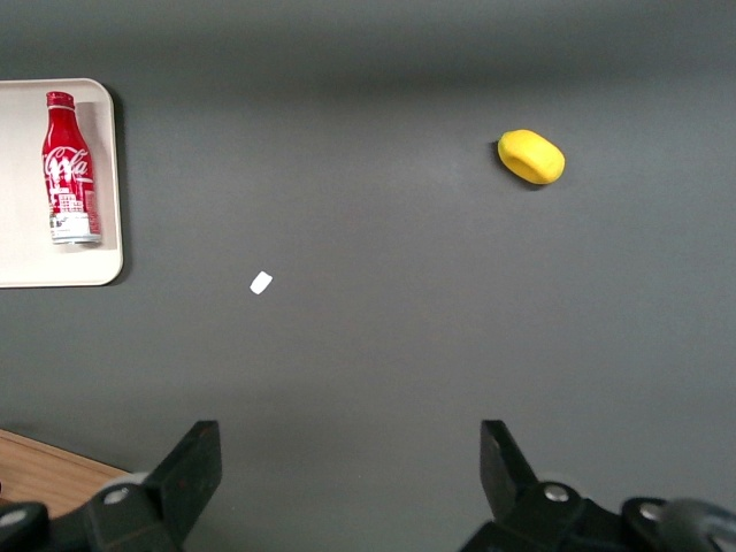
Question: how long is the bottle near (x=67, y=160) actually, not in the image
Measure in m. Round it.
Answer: 0.19m.

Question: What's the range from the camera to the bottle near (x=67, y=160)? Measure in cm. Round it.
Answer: 54cm or so.

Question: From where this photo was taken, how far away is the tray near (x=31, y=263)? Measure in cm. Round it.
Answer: Approximately 59cm.

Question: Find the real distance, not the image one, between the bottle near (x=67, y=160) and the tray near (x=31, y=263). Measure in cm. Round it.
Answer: About 16cm, straight-line.

